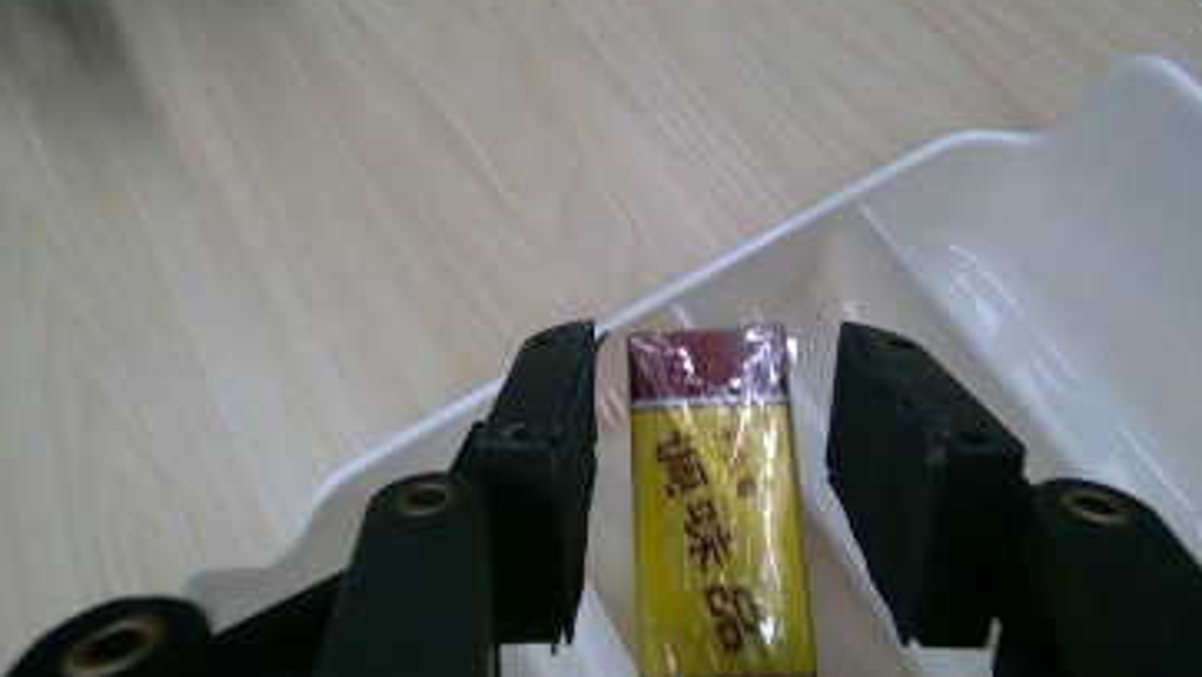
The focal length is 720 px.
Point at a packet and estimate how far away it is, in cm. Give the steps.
Pixel: (722, 509)
Edges: (634, 532), (797, 523)
Span in pixels = sqrt((797 - 634)^2 + (532 - 523)^2) = 163 px
Physical span ≈ 1.8 cm
Depth = focal length * physical span / span in pixels = 720 * 1.8 / 163 = 8.0 cm
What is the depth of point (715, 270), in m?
0.20
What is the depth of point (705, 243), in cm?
25.2
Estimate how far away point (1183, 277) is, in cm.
17.6
